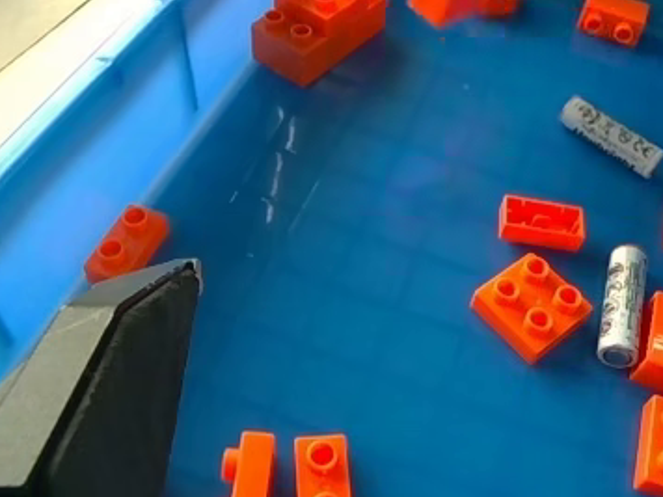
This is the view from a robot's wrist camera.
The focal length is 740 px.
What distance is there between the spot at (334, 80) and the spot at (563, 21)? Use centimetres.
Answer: It's about 12.3 cm.
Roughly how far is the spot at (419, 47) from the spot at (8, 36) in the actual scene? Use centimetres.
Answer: About 18.3 cm.
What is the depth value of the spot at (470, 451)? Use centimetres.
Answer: The depth is 21.8 cm.
